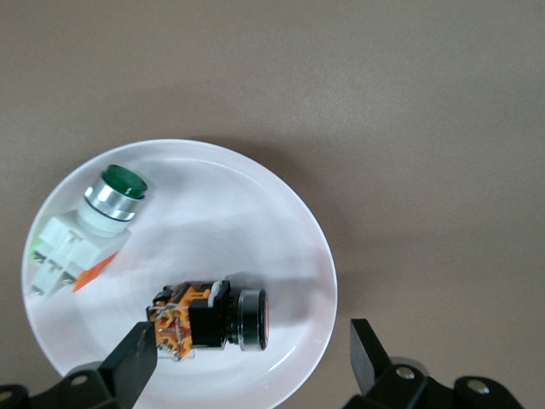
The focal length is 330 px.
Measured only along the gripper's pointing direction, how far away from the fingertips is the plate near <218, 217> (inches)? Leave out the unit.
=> 1.7
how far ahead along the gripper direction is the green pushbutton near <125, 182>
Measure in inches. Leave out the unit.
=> 0.7
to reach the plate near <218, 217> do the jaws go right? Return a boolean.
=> False
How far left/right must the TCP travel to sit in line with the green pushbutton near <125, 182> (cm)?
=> left: 6.8
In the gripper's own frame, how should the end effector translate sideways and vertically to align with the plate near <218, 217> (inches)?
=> left: 0.9; up: 1.9
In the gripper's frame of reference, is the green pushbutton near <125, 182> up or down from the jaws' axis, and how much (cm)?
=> up: 7.0
